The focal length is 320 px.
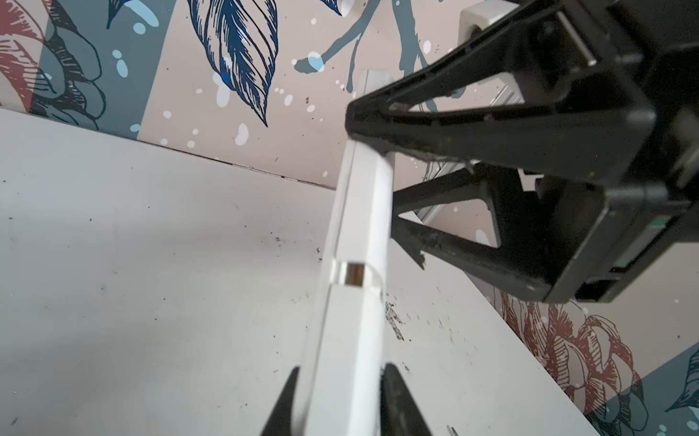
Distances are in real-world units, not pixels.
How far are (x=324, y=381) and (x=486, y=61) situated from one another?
11.0cm

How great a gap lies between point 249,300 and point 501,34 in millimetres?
238

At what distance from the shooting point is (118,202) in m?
0.251

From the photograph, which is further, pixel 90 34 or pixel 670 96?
pixel 90 34

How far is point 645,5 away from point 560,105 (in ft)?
0.127

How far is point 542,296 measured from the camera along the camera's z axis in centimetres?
13.6

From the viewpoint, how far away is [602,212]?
0.306ft

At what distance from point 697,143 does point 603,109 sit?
2.4 cm

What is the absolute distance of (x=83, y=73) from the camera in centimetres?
29.3

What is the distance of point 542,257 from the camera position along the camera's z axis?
0.134m

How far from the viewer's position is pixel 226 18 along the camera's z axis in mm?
328

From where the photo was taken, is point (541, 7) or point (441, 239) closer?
point (541, 7)

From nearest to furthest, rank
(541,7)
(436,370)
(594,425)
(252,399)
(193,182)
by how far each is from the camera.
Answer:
(541,7) < (252,399) < (193,182) < (436,370) < (594,425)

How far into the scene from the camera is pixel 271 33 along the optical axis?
362mm

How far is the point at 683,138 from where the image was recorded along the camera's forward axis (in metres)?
0.083

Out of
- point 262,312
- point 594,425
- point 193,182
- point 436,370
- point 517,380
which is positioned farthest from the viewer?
point 594,425

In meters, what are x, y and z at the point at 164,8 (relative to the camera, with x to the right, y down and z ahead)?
(-0.179, -0.191, 0.296)

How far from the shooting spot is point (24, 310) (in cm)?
16.9

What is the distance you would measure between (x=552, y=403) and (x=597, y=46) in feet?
1.606

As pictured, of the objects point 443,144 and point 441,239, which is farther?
point 441,239

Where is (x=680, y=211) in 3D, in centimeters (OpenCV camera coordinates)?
(9.0, -0.2, 9.1)

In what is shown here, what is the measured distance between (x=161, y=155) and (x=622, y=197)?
14.26 inches

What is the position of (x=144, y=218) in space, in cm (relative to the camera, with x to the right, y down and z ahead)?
(-16.5, 0.0, 25.7)
